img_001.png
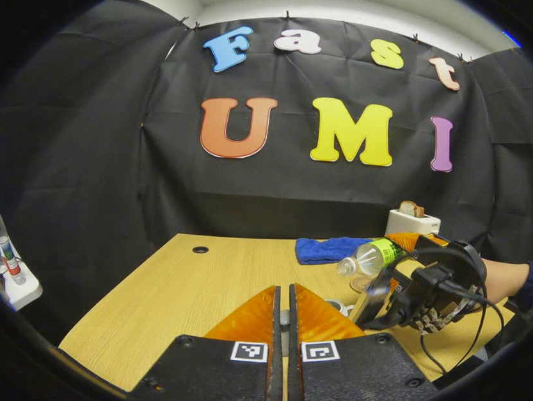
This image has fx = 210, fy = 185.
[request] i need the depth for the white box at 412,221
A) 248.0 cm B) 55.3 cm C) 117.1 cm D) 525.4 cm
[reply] B
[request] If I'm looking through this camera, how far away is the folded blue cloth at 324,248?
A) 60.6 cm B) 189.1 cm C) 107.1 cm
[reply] A
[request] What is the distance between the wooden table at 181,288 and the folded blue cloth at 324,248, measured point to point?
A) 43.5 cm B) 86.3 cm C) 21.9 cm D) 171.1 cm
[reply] A
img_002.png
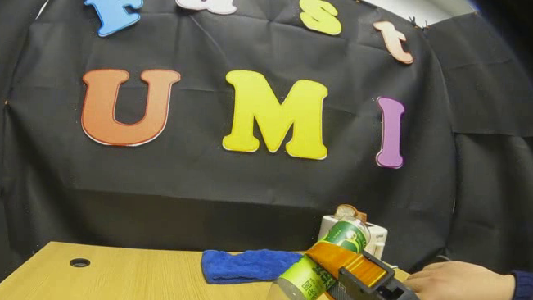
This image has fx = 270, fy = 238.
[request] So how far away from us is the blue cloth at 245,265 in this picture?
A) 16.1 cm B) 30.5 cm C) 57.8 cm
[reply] C
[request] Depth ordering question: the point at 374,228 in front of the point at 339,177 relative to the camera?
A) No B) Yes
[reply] B
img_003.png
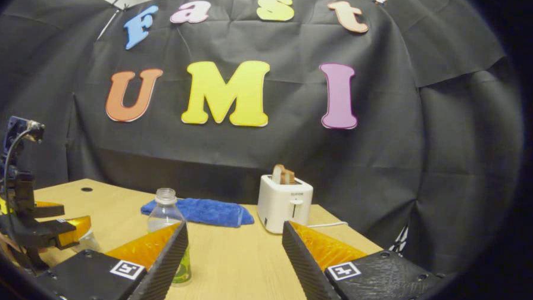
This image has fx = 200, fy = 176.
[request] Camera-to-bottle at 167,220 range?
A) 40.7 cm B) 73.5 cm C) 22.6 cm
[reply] C
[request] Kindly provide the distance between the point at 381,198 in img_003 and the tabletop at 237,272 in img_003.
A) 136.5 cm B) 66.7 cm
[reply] B
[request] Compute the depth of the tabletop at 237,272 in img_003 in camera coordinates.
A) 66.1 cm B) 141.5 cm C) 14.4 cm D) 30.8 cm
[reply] D
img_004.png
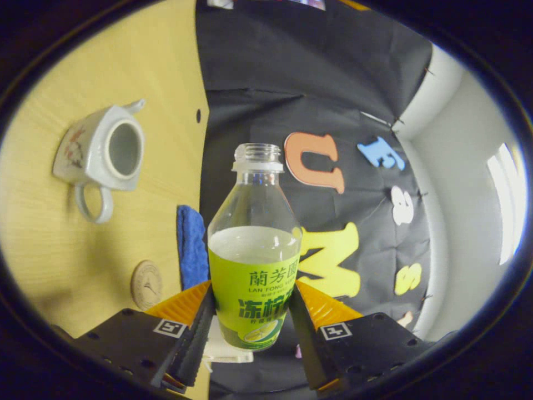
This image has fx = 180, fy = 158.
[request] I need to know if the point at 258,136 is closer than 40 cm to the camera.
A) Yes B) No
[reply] B
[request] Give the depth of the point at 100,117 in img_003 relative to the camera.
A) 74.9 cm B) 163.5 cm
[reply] A
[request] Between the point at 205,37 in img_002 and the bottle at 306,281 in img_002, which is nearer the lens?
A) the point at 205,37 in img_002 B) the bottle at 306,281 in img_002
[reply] B
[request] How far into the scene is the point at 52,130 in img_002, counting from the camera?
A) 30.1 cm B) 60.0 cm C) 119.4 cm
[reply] B
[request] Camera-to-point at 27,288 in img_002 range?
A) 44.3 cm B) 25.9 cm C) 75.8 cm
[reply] B
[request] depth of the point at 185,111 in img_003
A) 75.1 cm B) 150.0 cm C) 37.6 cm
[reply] A
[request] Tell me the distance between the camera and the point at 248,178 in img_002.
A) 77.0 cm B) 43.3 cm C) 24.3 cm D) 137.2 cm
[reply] A
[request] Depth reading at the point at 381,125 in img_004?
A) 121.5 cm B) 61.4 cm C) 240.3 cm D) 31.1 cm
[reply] A
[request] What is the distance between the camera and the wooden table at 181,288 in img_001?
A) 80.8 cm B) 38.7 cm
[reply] B
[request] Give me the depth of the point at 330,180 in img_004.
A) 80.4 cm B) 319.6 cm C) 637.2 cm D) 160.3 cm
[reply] A
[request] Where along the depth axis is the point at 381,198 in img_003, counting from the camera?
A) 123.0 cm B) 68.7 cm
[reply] B
